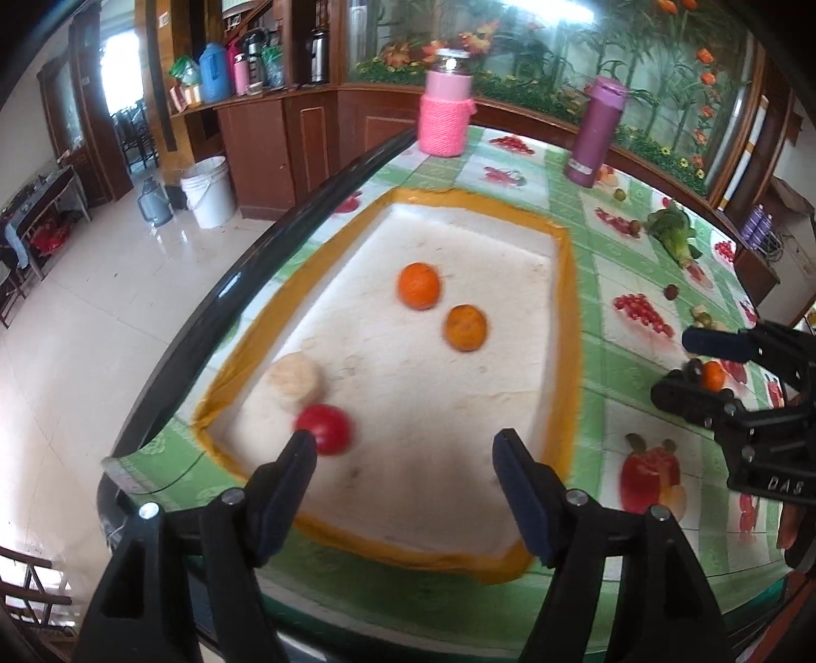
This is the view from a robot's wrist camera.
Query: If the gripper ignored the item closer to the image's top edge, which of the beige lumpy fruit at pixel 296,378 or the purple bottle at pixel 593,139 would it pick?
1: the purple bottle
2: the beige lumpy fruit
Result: 2: the beige lumpy fruit
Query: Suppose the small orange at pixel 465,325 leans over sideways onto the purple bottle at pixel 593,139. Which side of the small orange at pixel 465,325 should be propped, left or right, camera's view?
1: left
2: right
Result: 2: right
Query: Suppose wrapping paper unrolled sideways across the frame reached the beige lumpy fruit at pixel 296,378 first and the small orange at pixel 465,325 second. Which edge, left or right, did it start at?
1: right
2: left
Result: 2: left
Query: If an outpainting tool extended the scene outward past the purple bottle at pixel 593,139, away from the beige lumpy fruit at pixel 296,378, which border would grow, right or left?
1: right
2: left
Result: 1: right
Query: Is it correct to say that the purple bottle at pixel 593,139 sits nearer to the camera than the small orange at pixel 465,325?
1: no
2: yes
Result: 1: no
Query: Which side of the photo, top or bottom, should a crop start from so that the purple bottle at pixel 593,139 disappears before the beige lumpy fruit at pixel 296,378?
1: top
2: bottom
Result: 1: top
